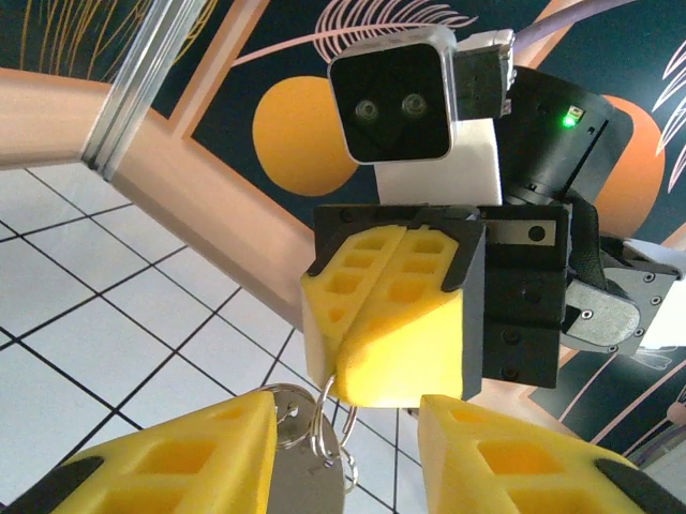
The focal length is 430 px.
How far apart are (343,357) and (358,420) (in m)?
0.50

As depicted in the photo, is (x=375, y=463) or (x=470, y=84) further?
(x=375, y=463)

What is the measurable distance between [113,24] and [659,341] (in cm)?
66.5

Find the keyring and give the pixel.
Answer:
[322, 405]

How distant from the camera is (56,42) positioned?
484 millimetres

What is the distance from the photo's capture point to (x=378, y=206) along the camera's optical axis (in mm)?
175

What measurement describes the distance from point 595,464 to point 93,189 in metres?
0.66

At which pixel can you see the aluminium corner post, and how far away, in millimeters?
(139, 81), 628 millimeters

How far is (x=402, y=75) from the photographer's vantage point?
5.75 inches

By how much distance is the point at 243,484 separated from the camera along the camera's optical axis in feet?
0.22

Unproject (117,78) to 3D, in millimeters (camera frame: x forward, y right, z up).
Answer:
(618, -329, 266)

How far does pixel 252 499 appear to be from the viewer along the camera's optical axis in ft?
0.24

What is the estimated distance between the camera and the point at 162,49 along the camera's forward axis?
61.4cm

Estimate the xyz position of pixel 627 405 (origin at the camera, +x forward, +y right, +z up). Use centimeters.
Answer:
(68.2, 46.6, -23.7)

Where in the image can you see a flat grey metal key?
[309, 477]

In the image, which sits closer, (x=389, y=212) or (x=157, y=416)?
(x=389, y=212)

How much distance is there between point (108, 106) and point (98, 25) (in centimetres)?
13.9

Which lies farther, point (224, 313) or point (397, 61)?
point (224, 313)

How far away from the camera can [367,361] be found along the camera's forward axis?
0.340 feet

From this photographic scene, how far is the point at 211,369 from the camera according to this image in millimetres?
463
